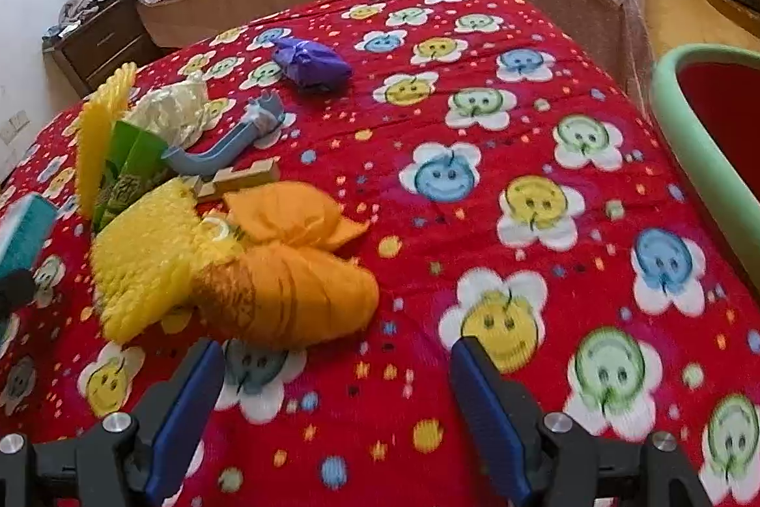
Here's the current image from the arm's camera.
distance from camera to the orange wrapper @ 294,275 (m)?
0.127 m
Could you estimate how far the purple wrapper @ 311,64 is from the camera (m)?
0.218 m
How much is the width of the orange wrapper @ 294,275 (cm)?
3.4 cm
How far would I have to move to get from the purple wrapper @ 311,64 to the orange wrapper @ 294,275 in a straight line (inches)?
5.7 in
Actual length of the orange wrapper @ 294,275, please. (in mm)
62 mm
